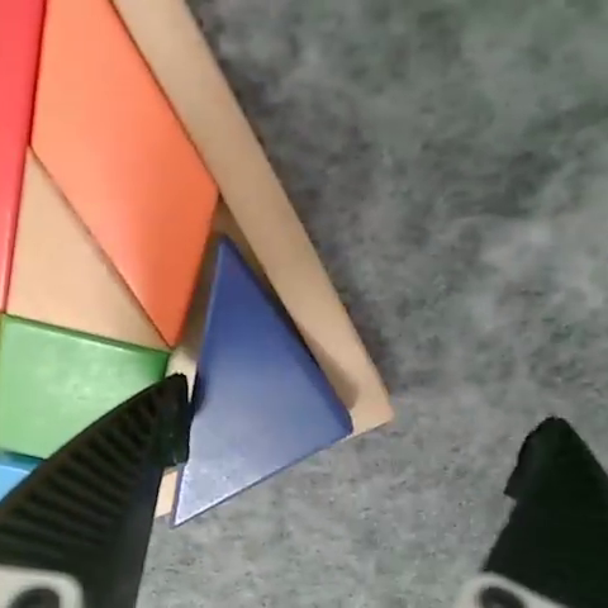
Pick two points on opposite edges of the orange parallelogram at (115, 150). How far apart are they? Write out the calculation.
Real span ≈ 5.3 cm
Endpoints: (44, 28), (193, 284)
Span in the image = √((193 − 44)² + (284 − 28)²) = 296 px
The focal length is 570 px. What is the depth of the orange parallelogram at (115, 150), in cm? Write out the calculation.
Distance from the camera = focal length × real span / span in the image = 570 × 5.3 / 296 = 10.2 cm
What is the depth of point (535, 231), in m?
0.12
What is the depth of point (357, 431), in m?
0.13
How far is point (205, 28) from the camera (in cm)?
10.4
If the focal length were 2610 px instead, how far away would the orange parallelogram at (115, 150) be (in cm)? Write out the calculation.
Distance from the camera = focal length × real span / span in the image = 2610 × 5.3 / 296 = 46.7 cm
